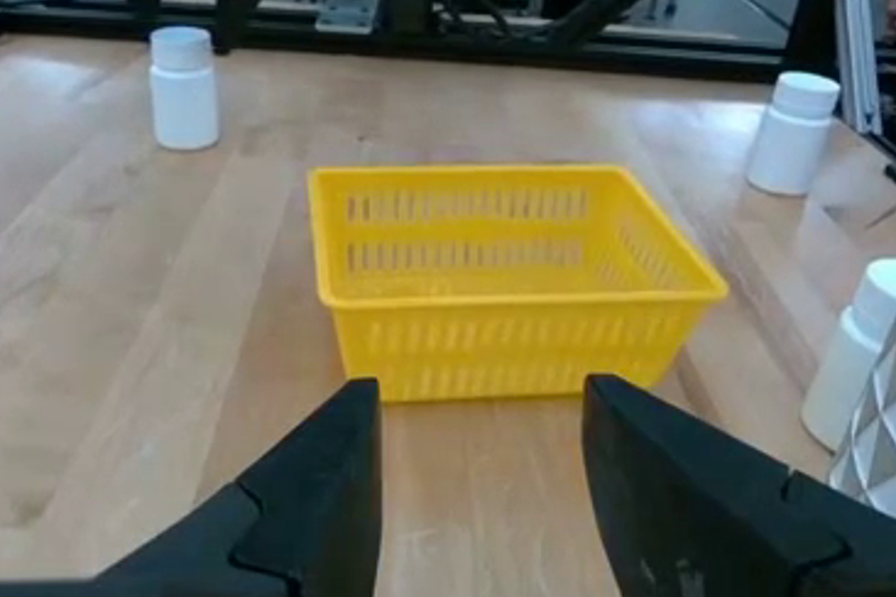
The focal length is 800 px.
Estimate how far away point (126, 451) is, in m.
0.289
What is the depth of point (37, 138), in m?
0.521
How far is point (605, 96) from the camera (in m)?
0.659
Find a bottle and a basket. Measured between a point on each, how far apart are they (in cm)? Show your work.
Bottle: at (867, 319), depth ≈ 27.9 cm
Basket: at (471, 319), depth ≈ 29.0 cm
Gap across the image ≈ 14.0 cm
Depth gap = 29.0 - 27.9 = 1.1 cm
Distance = √(gap across the image² + depth gap²) = √(14.0² + 1.1²) = 14.0 cm
